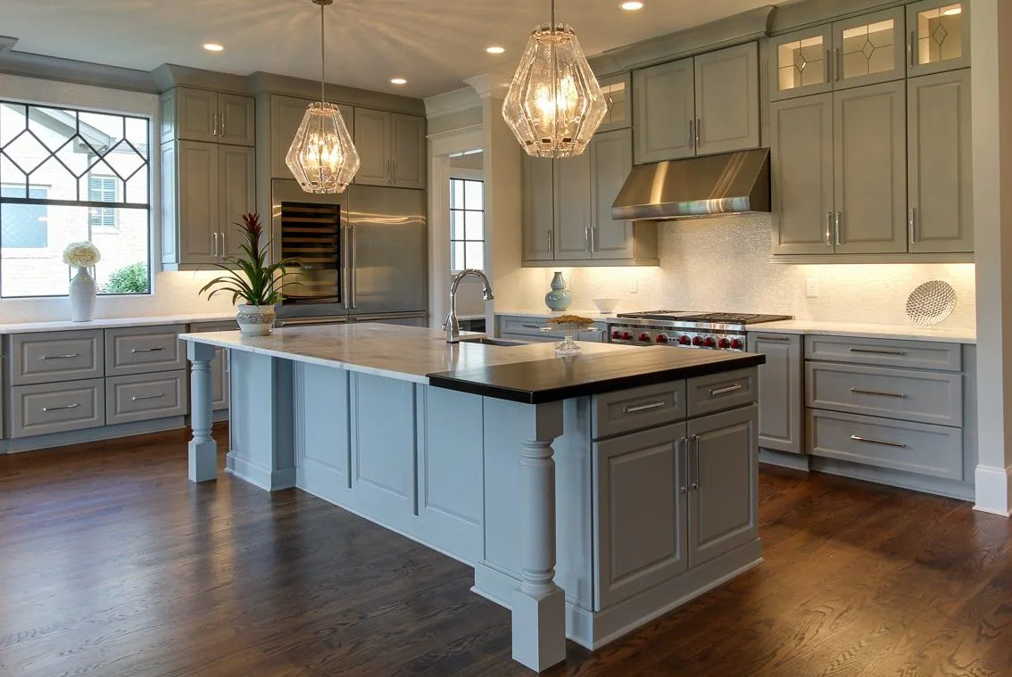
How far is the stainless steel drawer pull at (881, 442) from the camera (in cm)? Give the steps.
Edge pixels: (849, 437), (905, 447)
True size ≈ 30.5 cm
Apparent size = √((905 − 849)² + (447 − 437)²) = 57 px
Focal length ≈ 800 px
Depth = focal length × true size / apparent size = 800 × 30.5 / 57 = 428.1 cm
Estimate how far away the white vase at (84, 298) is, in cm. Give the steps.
Edge pixels: (82, 267), (82, 321)
True size ≈ 39.1 cm
Apparent size = 321 − 267 = 54 px
Depth = focal length × true size / apparent size = 800 × 39.1 / 54 = 579.3 cm
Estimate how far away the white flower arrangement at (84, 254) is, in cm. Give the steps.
Edge pixels: (62, 254), (101, 255)
True size ≈ 27.5 cm
Apparent size = √((101 − 62)² + (255 − 254)²) = 39 px
Depth = focal length × true size / apparent size = 800 × 27.5 / 39 = 564.1 cm
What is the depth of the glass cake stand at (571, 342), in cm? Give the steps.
Edge pixels: (540, 329), (598, 330)
True size ≈ 23.3 cm
Apparent size = √((598 − 540)² + (330 − 329)²) = 58 px
Depth = focal length × true size / apparent size = 800 × 23.3 / 58 = 321.4 cm
